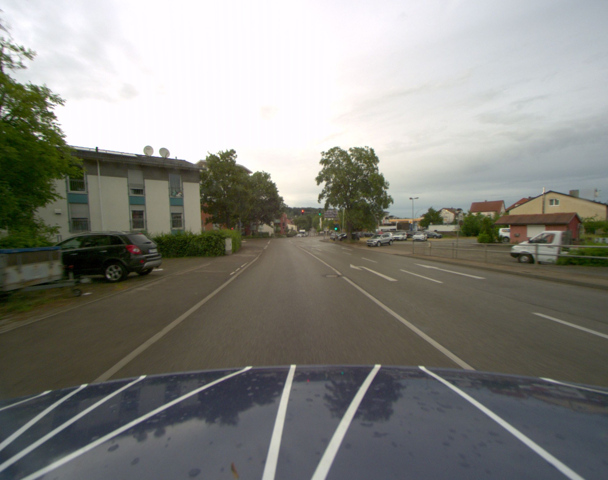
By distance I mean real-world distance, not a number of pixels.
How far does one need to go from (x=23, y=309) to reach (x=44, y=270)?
124 centimetres

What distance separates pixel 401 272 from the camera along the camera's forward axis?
36.2 feet

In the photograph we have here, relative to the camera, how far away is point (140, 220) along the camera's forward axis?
20.0 metres

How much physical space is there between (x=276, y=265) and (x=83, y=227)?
617 inches

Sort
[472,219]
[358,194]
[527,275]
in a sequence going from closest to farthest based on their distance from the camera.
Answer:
[527,275], [358,194], [472,219]

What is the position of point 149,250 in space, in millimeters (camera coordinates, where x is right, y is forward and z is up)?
(-5465, 8602, -375)

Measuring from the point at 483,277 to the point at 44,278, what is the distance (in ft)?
44.7

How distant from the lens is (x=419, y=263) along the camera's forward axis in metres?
14.5

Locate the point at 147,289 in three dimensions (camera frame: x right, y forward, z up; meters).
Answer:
(-4.77, 7.41, -1.50)

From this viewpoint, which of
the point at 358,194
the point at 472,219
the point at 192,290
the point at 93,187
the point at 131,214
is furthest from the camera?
the point at 472,219

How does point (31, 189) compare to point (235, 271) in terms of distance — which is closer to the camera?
point (235, 271)

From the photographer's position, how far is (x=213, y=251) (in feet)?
58.5

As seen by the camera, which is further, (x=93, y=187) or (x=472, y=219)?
(x=472, y=219)

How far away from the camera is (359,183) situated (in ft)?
130

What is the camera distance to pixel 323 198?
135ft

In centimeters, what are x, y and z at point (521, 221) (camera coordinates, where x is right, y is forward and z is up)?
(2245, 2694, 198)

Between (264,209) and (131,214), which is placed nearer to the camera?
(131,214)

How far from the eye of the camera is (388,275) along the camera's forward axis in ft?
33.2

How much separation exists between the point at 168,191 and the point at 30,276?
17.3 m

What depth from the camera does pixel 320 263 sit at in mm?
14771

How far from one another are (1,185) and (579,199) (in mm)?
67830

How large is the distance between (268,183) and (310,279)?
2039 inches

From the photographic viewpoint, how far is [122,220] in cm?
1932
